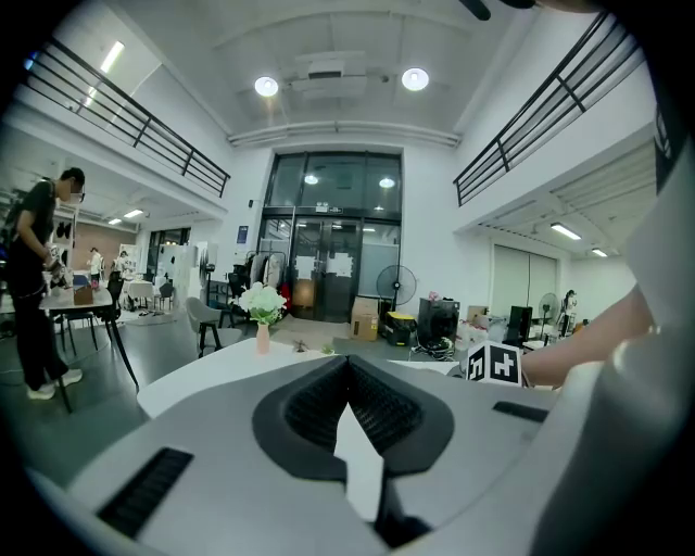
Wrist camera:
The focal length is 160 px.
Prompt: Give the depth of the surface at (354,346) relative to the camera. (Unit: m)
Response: The surface at (354,346) sits about 2.76 meters away.

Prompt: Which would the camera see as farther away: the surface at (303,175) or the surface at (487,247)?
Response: The surface at (303,175), I'd say.

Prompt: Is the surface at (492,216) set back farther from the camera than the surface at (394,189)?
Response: No

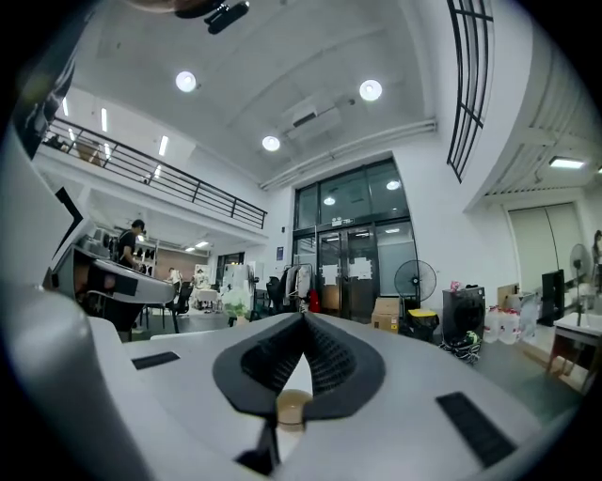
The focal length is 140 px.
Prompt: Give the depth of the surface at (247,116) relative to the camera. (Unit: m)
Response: The surface at (247,116) sits about 3.73 meters away.

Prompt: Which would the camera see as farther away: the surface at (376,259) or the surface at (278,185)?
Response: The surface at (278,185), I'd say.

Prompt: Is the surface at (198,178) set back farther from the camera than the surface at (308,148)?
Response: No

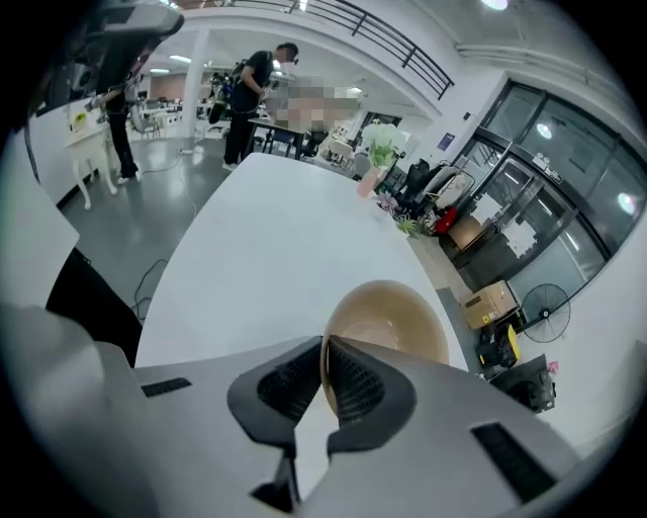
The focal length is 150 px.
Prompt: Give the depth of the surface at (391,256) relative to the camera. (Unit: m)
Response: The surface at (391,256) sits about 0.43 meters away.

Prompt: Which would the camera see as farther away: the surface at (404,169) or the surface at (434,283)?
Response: The surface at (404,169), I'd say.

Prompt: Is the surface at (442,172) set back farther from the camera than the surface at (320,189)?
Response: Yes

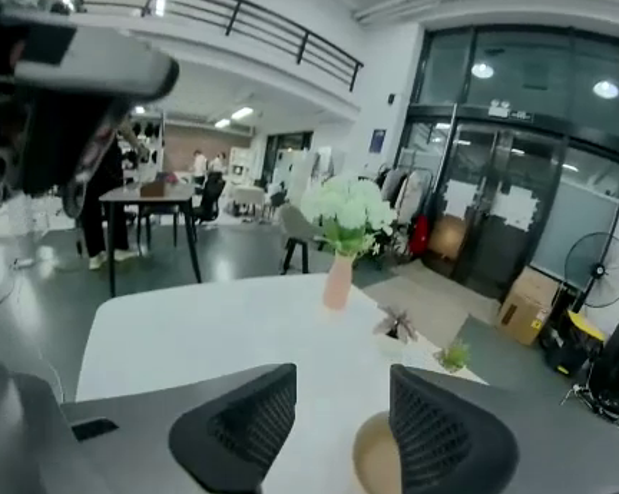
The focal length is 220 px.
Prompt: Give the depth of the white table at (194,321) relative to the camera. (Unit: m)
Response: The white table at (194,321) sits about 0.38 meters away.

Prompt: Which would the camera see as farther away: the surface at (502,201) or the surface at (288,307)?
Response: The surface at (502,201), I'd say.

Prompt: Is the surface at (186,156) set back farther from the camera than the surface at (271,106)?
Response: Yes

